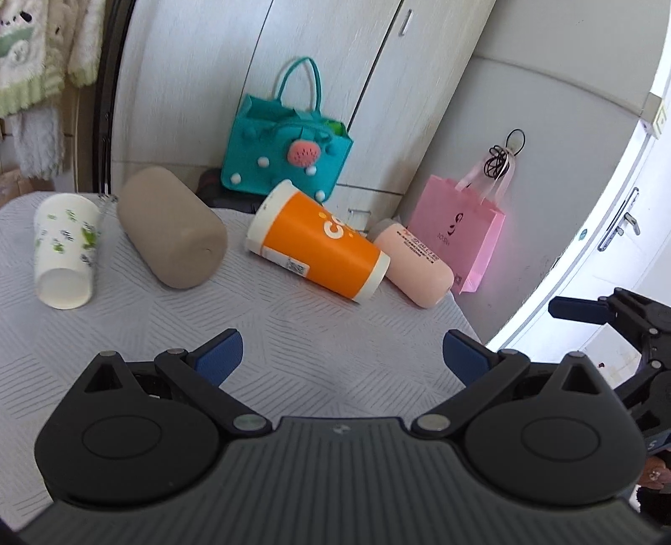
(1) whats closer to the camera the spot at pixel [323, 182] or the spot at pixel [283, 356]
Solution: The spot at pixel [283, 356] is in front.
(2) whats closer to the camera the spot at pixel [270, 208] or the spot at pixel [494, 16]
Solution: The spot at pixel [270, 208] is in front.
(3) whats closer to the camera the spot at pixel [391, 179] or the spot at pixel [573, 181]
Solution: The spot at pixel [573, 181] is in front.
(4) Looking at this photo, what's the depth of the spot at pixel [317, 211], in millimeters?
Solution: The spot at pixel [317, 211] sits about 306 mm away.
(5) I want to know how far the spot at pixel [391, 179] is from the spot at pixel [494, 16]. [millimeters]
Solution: My estimate is 794 mm.
